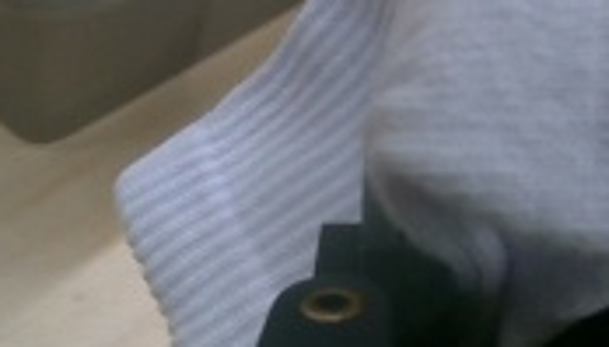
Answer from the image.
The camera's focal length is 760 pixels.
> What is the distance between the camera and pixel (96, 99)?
It's about 8.9 in away.
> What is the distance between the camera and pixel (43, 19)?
It's about 6.9 in away.
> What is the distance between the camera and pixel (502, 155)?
It's about 2.6 in away.
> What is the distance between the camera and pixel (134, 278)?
It's about 8.7 in away.
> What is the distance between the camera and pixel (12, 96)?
It's about 8.3 in away.
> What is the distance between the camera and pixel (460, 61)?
It's about 2.7 in away.
